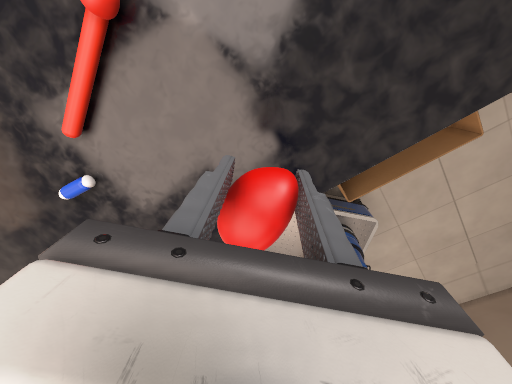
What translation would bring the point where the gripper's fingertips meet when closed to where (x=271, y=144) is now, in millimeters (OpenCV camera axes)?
(23, -78, 234)

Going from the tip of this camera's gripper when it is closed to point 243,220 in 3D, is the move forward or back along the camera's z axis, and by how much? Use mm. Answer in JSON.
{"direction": "back", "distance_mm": 38}

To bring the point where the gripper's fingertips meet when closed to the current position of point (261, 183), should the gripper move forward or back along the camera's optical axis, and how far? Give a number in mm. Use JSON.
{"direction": "back", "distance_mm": 38}

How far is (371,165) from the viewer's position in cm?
44.9

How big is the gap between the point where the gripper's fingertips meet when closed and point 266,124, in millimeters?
246

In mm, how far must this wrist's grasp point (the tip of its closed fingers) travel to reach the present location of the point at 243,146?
253

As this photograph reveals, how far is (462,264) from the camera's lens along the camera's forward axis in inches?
58.28

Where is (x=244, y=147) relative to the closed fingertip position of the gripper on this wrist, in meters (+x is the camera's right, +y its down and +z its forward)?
(-0.030, -0.073, 0.240)

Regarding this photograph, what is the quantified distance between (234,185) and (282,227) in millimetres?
51

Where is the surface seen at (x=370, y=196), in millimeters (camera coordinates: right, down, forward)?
(666, 26, 1305)

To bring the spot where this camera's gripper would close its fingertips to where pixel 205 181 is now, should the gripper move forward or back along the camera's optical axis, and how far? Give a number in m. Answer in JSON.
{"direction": "back", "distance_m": 0.064}

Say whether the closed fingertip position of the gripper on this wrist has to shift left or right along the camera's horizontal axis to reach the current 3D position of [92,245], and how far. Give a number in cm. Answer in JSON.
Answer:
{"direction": "left", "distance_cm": 5.6}

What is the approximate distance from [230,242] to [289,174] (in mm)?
72

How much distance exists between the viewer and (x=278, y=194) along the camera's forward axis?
0.165m

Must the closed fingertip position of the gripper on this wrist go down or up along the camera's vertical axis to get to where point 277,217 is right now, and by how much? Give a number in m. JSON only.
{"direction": "down", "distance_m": 0.035}

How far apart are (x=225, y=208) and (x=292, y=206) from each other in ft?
0.173

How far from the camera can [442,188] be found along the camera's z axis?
126.0 cm

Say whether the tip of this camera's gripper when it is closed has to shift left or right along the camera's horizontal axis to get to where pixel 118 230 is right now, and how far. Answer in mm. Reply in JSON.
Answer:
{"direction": "left", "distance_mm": 53}

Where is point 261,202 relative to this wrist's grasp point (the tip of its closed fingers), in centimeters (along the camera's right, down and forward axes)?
(-0.3, 2.4, -4.2)

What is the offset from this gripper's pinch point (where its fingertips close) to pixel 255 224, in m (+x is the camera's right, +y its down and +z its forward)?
(-0.008, 0.040, -0.040)
